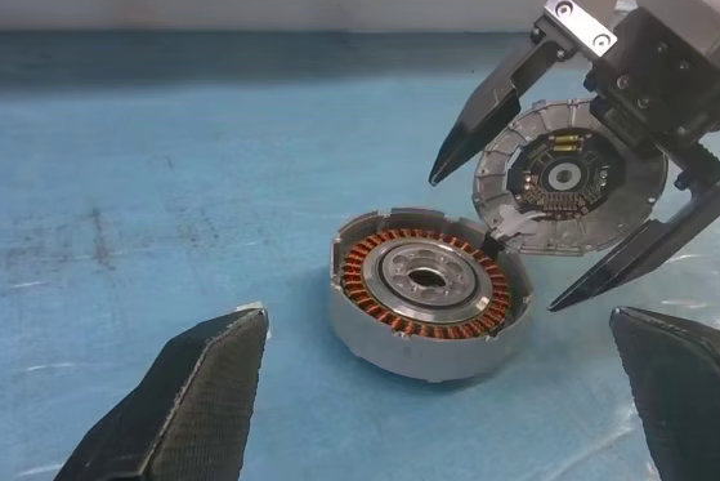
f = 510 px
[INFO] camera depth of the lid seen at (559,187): 230 mm
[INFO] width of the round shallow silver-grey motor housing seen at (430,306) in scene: 91 mm
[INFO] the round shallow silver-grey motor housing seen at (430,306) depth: 224 mm
